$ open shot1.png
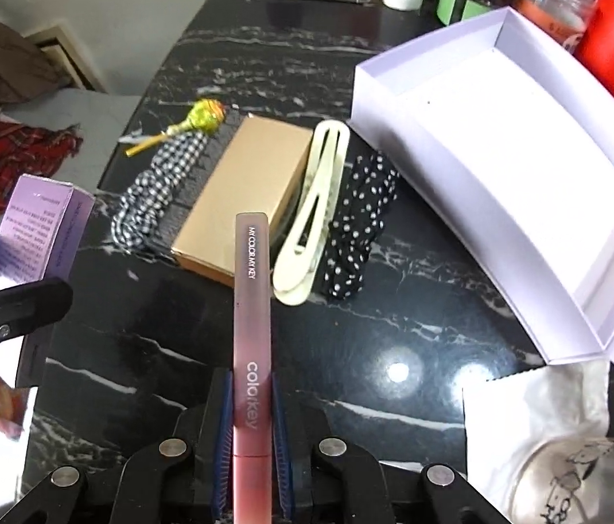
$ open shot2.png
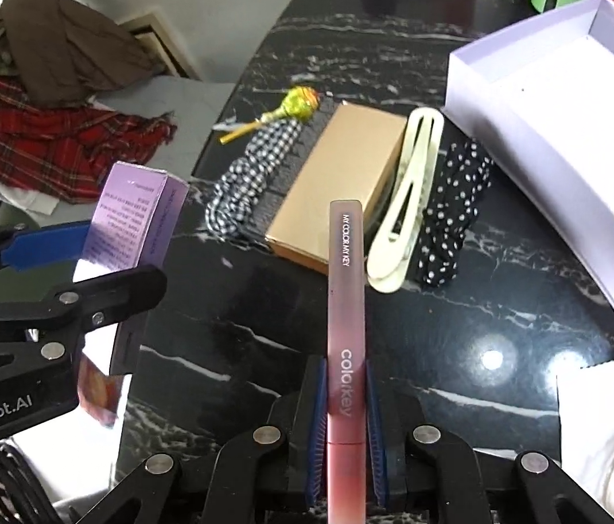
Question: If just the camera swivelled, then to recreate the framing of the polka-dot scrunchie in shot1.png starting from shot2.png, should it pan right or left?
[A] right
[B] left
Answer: [A]

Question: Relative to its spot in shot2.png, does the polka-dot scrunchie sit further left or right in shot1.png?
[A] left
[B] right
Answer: [A]

